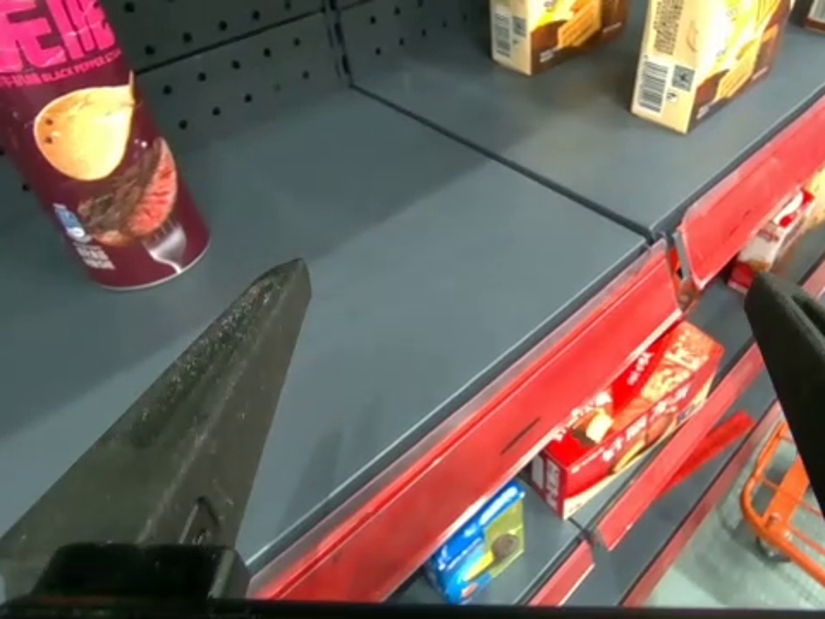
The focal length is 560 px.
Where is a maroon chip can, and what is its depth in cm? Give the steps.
Position in the image: (30, 52)
Edges: (18, 164), (135, 82)
Span in the image = sqrt((135 - 18)^2 + (164 - 82)^2) = 143 px
Real span ≈ 5.9 cm
Depth = focal length * real span / span in the image = 560 * 5.9 / 143 = 23.1 cm
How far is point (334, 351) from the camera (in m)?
0.249
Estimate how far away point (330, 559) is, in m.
0.208
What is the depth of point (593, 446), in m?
0.536
